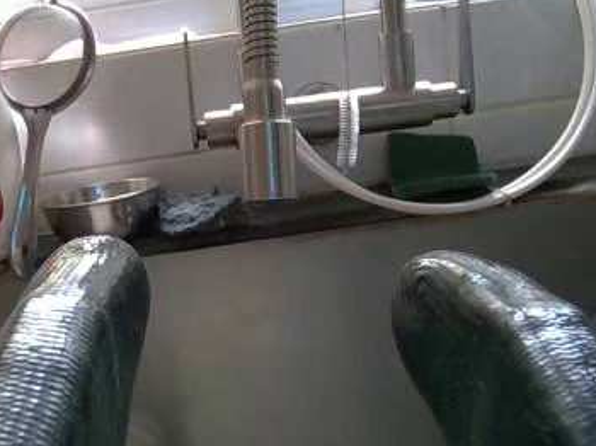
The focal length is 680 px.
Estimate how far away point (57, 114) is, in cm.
48.7
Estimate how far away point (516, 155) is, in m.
0.504
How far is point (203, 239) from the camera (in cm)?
45.0
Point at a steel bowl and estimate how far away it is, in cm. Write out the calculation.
Location: (116, 206)
Endpoints: (47, 219), (157, 204)
Span in the image = sqrt((157 - 47)^2 + (219 - 204)^2) = 111 px
Real span: about 7.6 cm
Distance = focal length * real span / span in the image = 680 * 7.6 / 111 = 46.6 cm
